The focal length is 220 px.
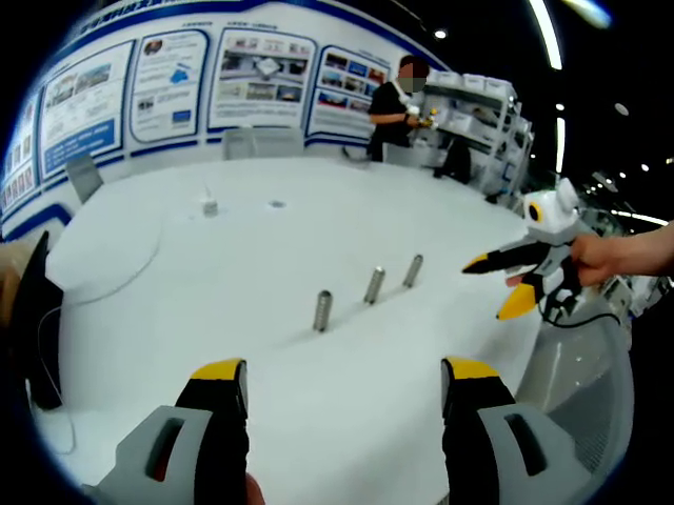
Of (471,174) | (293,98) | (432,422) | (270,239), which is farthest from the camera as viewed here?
(471,174)

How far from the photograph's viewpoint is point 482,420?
0.048 m

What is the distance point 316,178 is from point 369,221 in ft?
1.141

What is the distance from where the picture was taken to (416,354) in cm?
24.1

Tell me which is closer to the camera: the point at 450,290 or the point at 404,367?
the point at 404,367

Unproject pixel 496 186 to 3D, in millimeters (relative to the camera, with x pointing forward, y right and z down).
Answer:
(2135, 1890, -859)

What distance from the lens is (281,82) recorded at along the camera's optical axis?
5.148 feet

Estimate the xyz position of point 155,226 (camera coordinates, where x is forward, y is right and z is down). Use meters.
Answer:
(0.349, -0.391, -0.065)

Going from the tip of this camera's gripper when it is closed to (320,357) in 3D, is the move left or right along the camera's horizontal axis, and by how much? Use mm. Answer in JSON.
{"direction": "left", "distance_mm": 25}

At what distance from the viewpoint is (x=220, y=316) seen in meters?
0.235

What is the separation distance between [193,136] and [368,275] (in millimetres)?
2043

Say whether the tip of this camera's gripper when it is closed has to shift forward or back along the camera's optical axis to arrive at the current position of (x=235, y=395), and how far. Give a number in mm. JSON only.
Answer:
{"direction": "back", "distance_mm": 49}

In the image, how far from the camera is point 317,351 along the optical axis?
22.6 cm

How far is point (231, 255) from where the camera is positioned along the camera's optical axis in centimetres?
33.0

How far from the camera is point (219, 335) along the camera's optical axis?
214 millimetres

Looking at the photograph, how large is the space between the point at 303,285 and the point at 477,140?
7.601 ft

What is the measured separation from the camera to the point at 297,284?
307 millimetres

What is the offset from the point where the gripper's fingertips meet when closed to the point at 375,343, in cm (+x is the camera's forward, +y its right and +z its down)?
(13.2, 3.7, 4.3)

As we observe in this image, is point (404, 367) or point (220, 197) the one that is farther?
point (220, 197)

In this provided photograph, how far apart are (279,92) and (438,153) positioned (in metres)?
1.837

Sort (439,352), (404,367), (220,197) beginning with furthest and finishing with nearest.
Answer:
(220,197) → (439,352) → (404,367)

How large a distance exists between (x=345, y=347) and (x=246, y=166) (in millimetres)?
819

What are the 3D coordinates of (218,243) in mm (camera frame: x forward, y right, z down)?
(349, -213, -24)

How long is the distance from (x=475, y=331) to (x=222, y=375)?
333 mm

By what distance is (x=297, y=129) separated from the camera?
1001 millimetres

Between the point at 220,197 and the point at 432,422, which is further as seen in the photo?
the point at 220,197

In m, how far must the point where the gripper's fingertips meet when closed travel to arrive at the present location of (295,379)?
0.111
